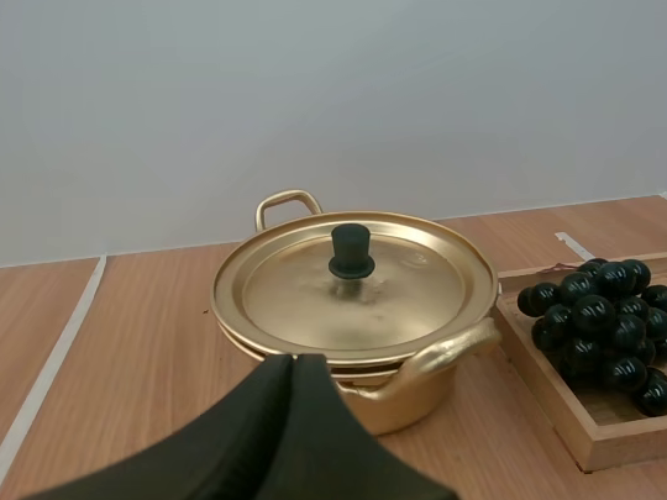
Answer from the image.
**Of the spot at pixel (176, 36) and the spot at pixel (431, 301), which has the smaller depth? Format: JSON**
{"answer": "spot at pixel (431, 301)"}

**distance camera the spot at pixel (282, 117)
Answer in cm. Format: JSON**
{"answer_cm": 44.3}

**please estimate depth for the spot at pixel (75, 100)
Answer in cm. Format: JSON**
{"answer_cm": 41.0}

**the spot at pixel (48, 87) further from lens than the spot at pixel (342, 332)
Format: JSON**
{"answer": true}

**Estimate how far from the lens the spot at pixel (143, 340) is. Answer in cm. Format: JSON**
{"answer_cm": 36.5}

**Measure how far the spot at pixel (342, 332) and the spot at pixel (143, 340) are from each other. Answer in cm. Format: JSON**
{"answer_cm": 19.1}

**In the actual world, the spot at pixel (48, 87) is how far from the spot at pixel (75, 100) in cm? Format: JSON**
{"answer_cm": 2.1}

